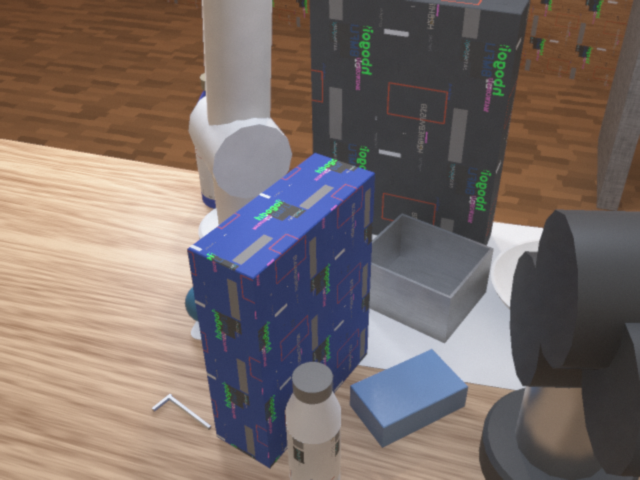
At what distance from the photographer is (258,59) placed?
68.6 centimetres

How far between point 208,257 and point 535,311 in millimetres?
226

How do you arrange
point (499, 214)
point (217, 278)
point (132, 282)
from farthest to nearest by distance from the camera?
point (499, 214)
point (132, 282)
point (217, 278)

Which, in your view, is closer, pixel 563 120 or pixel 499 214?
pixel 499 214

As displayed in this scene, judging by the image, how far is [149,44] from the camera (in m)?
3.422

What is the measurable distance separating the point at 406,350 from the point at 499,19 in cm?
33.3

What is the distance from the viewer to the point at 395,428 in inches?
24.17

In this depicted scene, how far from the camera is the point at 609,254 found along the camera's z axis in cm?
38.7

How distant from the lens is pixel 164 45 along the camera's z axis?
3.410m

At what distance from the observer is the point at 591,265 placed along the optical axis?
38.5 centimetres

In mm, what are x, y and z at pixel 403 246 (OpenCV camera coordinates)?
(97, 8, 821)

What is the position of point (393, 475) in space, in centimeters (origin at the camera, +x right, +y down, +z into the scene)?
(6.3, 20.0, 60.1)

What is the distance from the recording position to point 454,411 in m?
0.651

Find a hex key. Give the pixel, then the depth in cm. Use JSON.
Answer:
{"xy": [182, 408], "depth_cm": 65.6}

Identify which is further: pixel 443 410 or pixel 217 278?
pixel 443 410

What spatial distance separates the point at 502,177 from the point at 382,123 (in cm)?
174.4

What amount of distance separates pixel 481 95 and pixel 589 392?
36.5 cm

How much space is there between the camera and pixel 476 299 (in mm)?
761
